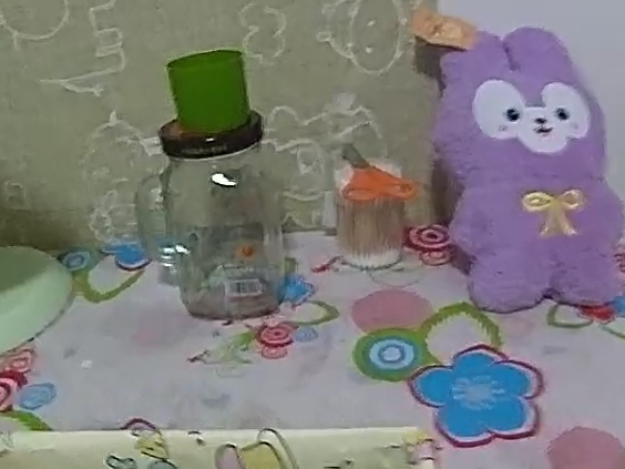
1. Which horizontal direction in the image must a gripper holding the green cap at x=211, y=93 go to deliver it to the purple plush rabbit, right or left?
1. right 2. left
1.
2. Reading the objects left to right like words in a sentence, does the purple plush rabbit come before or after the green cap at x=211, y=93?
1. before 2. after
2.
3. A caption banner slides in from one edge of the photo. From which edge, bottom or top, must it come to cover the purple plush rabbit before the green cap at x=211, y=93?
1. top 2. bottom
2.
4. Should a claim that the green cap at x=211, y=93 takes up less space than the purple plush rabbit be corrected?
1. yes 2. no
2.
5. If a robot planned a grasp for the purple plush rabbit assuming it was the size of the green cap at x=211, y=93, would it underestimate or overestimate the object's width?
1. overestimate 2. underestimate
2.
